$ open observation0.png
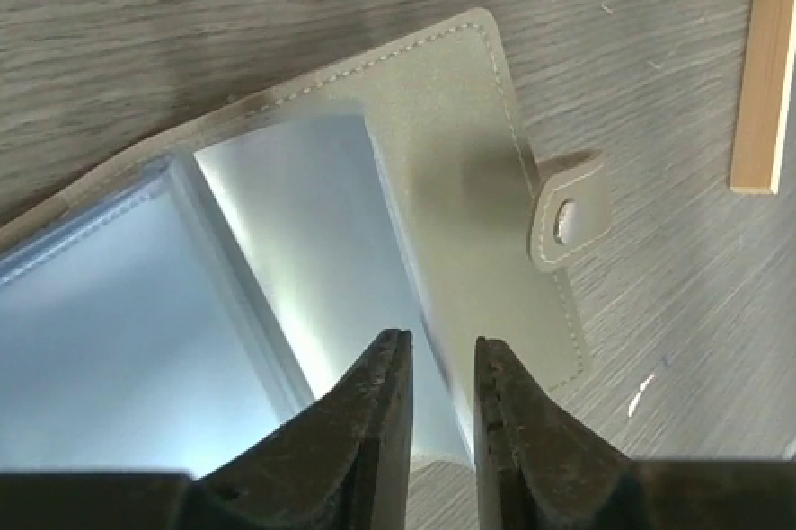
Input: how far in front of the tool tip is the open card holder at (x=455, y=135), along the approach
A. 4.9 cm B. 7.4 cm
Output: A
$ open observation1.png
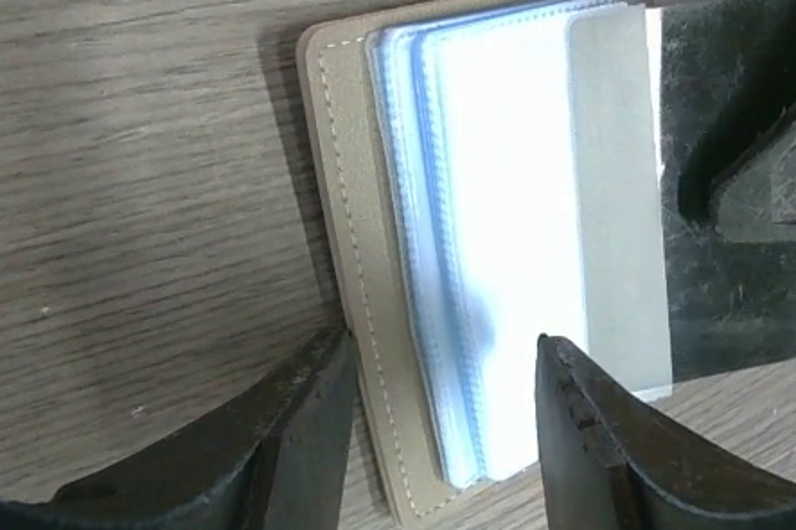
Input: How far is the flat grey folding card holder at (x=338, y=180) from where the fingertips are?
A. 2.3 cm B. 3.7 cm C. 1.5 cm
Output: B
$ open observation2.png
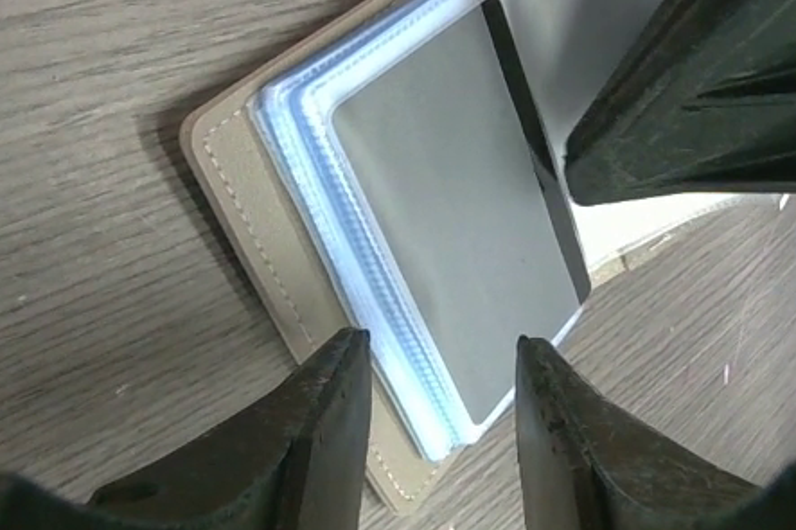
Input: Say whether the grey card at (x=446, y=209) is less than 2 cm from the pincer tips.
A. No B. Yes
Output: A
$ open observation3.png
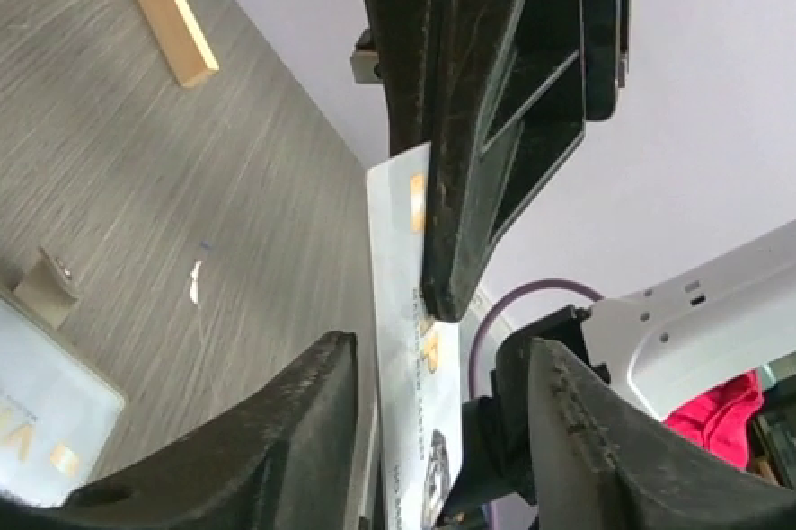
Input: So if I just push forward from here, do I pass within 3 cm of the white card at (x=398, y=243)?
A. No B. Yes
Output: B
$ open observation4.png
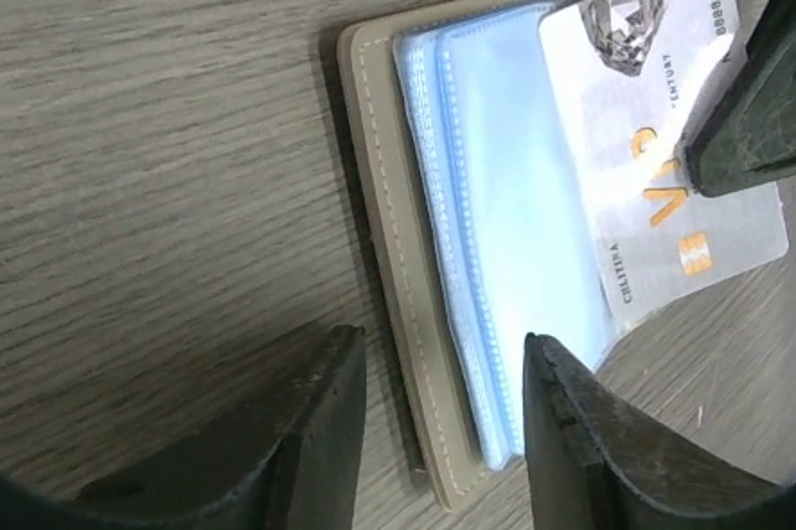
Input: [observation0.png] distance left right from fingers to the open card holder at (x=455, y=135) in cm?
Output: 0.3 cm to the right.
